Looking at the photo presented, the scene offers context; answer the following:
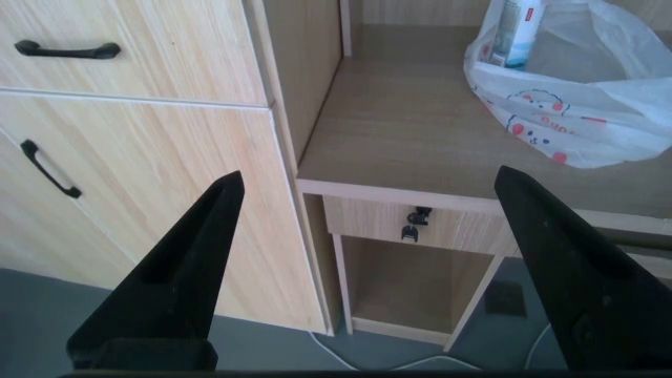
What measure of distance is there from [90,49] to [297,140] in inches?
9.68

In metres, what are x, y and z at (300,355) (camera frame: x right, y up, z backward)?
(-0.099, -0.452, -0.992)

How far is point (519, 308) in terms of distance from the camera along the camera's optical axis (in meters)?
1.024

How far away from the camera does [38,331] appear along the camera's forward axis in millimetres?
1110

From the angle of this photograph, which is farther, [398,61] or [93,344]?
[398,61]

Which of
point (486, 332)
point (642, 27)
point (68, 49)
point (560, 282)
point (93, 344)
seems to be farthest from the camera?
point (486, 332)

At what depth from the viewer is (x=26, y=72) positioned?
1.387ft

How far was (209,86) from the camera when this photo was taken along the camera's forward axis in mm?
380

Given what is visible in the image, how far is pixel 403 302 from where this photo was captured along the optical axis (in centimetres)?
93.8

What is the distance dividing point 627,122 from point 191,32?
487 mm

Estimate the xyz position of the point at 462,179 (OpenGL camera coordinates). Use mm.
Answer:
(166, 24, -452)

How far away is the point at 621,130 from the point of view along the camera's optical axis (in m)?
0.402

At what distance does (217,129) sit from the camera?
427mm

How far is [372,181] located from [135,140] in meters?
0.330

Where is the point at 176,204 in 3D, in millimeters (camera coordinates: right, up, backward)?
(-267, -11, -581)

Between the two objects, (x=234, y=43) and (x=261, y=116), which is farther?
(x=261, y=116)

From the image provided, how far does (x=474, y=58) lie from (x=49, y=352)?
4.574ft

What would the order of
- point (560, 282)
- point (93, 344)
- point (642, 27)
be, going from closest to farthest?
point (93, 344) → point (560, 282) → point (642, 27)

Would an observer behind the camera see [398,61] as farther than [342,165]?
Yes

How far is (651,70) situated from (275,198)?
0.561 meters

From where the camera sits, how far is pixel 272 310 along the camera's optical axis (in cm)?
88.5

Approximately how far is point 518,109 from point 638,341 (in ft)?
1.545

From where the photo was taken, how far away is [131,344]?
0.067 metres
